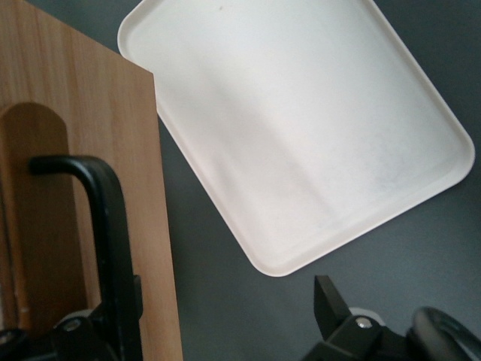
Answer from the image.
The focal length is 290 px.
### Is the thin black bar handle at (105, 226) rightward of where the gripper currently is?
no

